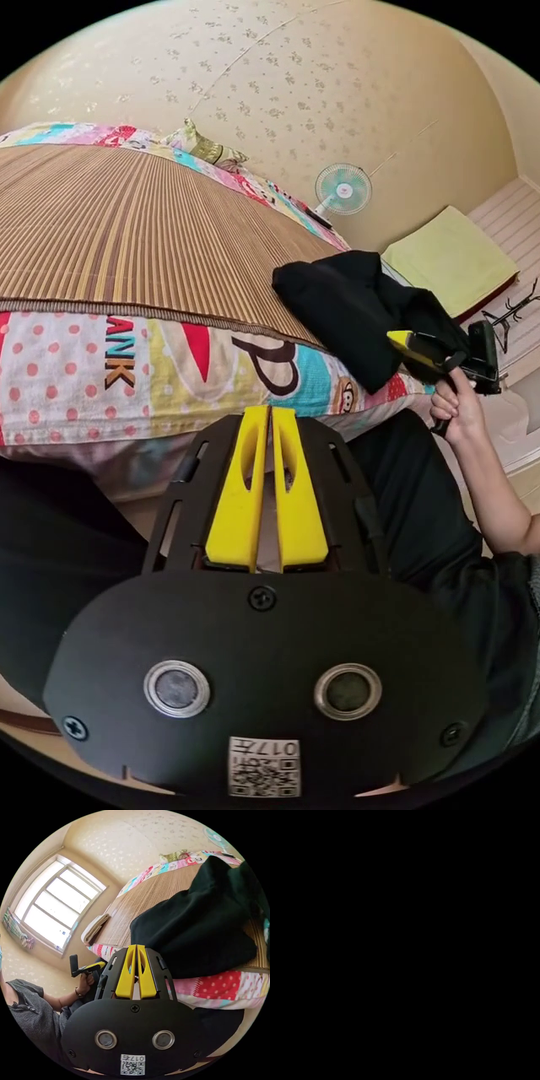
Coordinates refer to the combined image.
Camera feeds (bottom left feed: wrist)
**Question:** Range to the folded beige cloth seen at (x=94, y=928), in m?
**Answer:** 0.92 m

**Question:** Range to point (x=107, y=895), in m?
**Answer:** 1.90 m

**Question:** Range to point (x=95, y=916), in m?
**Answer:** 1.83 m

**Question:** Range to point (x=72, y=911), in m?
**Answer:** 1.61 m

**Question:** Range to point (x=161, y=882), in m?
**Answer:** 0.54 m

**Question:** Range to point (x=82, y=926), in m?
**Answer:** 1.68 m

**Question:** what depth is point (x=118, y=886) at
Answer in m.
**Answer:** 2.01 m

